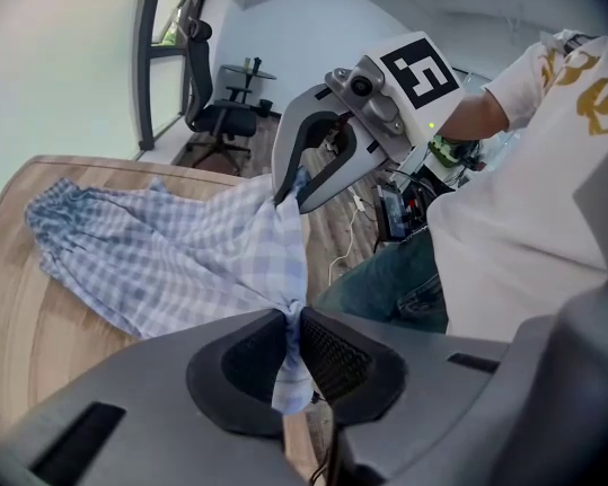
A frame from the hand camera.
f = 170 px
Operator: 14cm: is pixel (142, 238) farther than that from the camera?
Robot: yes
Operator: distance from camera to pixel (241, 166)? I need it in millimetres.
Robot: approx. 1494mm
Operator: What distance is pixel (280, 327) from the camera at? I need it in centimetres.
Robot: approx. 10.1cm
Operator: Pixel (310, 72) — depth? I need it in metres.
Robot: approx. 1.925m
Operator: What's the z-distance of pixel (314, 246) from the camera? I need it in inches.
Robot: approx. 52.7in
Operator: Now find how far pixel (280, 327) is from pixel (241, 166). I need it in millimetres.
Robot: approx. 1711mm
